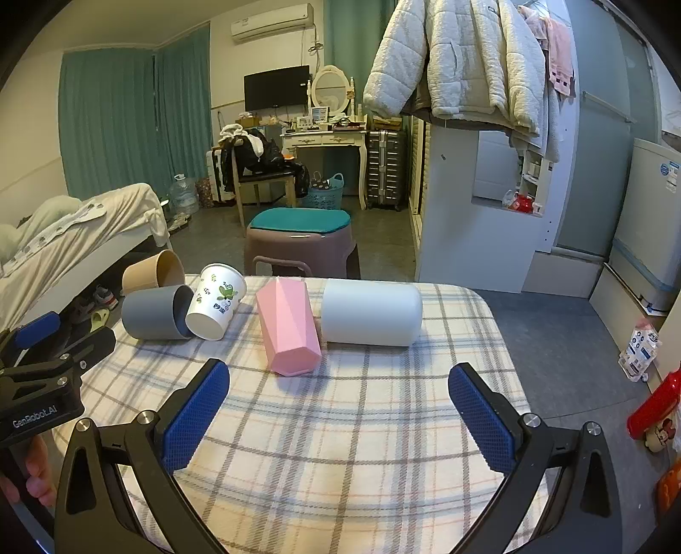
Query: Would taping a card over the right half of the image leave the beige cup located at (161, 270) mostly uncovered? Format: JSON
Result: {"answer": "yes"}
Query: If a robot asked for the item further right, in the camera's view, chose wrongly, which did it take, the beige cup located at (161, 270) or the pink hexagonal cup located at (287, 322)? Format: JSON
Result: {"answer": "the beige cup"}
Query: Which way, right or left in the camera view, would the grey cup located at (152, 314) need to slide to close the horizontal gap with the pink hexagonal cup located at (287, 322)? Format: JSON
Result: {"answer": "right"}
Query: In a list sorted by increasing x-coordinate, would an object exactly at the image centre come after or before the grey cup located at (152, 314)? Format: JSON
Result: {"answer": "after"}
